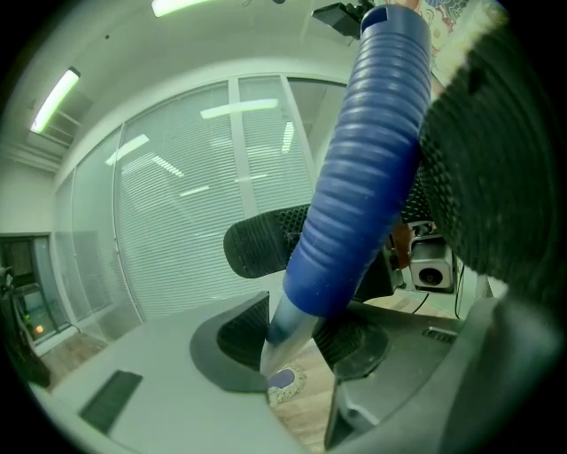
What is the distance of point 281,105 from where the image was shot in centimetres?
85.5

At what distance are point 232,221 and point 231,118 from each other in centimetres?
77.6

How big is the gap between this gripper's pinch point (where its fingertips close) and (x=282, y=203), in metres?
0.781

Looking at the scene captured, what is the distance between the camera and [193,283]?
770 mm

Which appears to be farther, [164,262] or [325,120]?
[325,120]

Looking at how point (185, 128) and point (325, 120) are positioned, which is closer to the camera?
point (185, 128)

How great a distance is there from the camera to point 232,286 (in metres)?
0.812

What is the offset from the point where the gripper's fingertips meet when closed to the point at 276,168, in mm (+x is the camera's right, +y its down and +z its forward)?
(-77, -450, 745)

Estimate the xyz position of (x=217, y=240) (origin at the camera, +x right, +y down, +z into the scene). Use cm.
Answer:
(-44.6, 8.9, 79.6)

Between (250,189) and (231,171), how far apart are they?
0.582ft

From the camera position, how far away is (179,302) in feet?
2.461

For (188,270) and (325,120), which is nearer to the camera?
(188,270)

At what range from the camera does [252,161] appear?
2.719 feet

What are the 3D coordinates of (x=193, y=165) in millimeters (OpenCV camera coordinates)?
(-643, -423, 762)

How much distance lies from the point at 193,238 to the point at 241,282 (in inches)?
16.96

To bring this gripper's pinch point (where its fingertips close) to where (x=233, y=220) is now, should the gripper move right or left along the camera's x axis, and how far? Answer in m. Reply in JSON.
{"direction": "left", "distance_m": 0.348}

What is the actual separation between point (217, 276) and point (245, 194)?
22.40 inches

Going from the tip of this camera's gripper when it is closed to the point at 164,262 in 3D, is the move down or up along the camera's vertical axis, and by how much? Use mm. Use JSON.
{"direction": "down", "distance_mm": 202}

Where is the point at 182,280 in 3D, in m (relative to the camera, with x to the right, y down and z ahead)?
(-0.734, 0.377, 0.756)

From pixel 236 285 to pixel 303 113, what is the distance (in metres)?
3.685

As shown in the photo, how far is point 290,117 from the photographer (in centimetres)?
86.8

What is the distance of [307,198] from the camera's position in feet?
2.928

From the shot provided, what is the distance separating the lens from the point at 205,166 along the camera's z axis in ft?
2.547

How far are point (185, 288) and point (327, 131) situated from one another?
12.138 ft

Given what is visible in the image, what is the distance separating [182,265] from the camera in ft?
2.487
